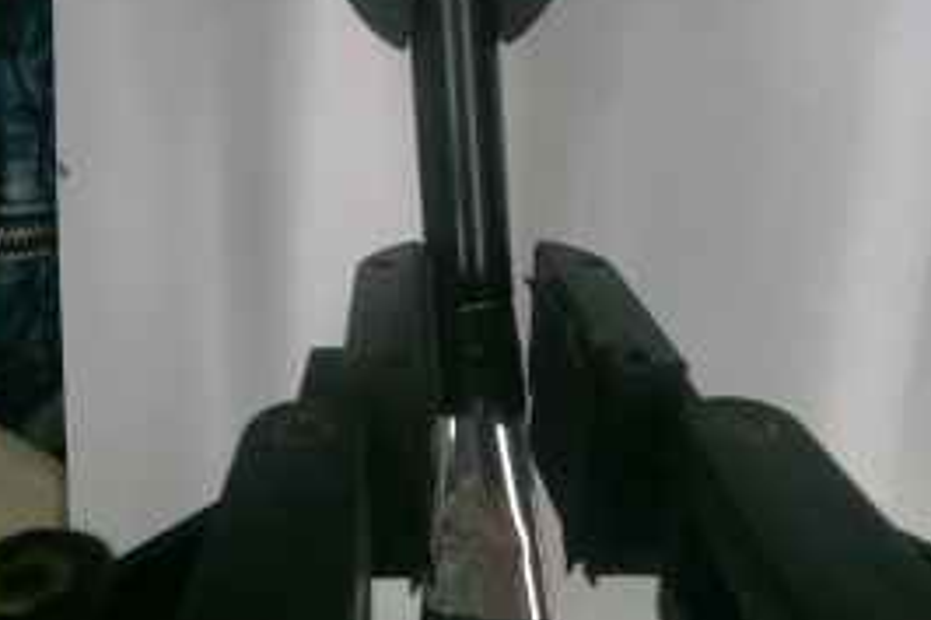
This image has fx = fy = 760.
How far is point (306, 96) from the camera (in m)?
0.19
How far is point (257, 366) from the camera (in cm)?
20.2
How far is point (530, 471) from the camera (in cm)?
9.0
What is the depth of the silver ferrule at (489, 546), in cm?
8.9
